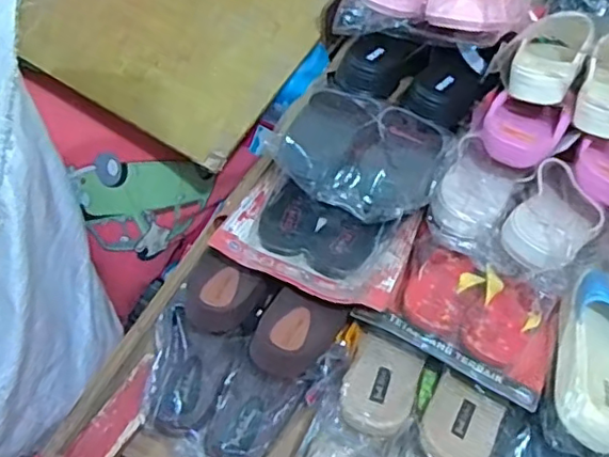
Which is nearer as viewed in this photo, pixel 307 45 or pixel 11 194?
pixel 11 194

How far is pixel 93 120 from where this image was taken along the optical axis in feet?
3.353

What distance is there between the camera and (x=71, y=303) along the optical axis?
3.013ft

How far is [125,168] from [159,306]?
0.391 m

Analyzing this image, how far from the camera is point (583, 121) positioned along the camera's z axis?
74.3 centimetres

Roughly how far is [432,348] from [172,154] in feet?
1.962

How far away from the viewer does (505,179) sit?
0.762m

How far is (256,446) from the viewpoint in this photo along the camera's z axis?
25.95 inches

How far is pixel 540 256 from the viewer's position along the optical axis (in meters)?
0.668

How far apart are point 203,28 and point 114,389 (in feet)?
1.935

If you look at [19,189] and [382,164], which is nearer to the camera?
[382,164]

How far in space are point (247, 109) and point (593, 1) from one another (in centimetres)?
54.3

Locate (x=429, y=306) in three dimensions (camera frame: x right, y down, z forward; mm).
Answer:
(133, 84, 659)

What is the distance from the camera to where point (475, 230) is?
2.289ft

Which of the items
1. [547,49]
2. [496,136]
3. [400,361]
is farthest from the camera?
[547,49]

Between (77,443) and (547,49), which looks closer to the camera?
(77,443)

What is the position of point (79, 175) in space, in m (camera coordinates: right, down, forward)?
(-0.376, -0.088, 1.050)

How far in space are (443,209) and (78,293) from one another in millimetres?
559

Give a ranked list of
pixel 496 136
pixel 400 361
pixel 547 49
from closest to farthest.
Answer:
pixel 400 361
pixel 496 136
pixel 547 49

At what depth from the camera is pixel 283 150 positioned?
28.65 inches

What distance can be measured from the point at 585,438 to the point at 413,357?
0.594 feet

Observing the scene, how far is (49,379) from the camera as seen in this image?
2.883 ft

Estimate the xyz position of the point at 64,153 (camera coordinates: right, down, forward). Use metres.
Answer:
(-0.392, -0.123, 1.027)
